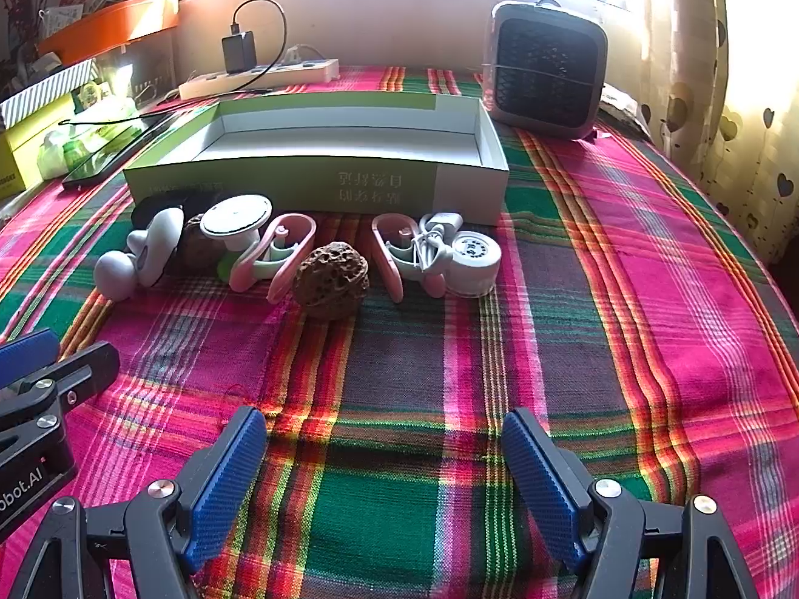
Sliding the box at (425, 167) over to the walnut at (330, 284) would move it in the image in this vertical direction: down.
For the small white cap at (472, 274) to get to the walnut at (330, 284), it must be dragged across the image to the left.
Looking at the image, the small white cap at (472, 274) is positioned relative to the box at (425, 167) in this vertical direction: down.
